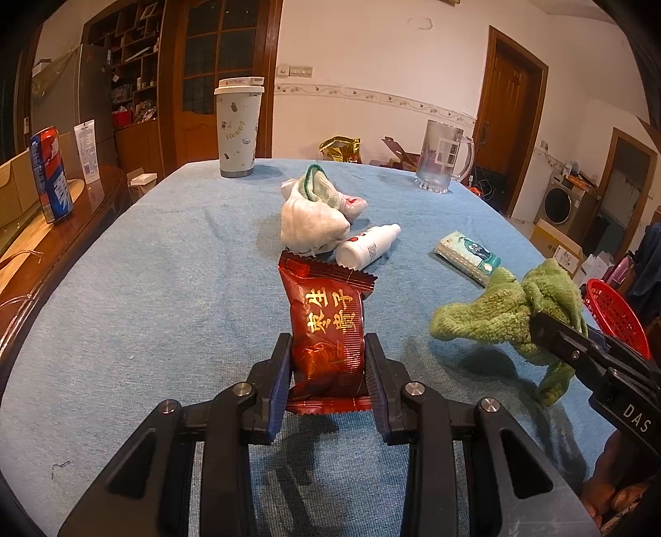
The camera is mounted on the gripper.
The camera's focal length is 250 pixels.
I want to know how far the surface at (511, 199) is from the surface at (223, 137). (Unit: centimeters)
329.8 centimeters.
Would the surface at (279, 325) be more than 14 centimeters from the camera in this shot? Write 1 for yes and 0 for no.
1
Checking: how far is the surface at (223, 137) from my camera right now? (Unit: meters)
0.373 meters.
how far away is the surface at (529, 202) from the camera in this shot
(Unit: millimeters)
2487 millimeters.
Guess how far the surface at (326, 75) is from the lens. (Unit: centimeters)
153.3 centimeters.
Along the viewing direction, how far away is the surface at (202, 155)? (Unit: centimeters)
203.5 centimeters.
